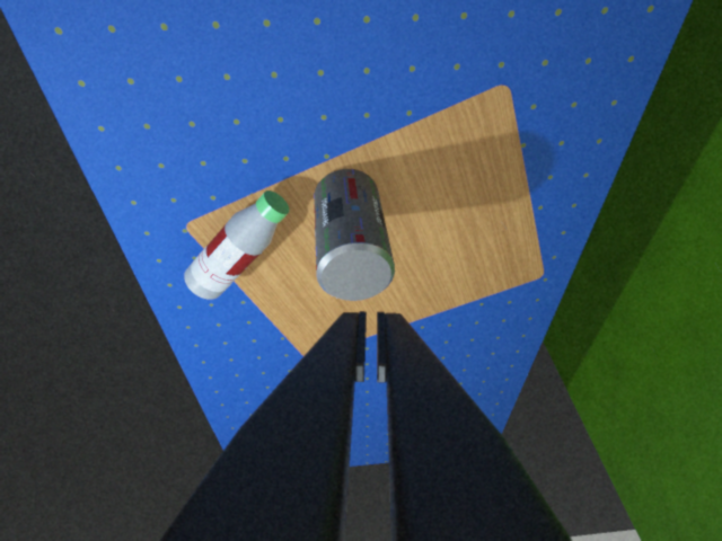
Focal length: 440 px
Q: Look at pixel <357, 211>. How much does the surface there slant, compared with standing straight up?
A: 0 deg
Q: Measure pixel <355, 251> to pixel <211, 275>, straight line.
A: 0.184 m
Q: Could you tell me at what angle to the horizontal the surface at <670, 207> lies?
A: 90 deg
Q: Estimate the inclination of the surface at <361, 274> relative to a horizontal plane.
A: 0 deg
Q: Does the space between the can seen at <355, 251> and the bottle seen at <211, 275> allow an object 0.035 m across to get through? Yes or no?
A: No
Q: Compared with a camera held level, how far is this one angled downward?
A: 46 deg
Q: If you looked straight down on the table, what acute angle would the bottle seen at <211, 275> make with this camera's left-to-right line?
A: 47 deg
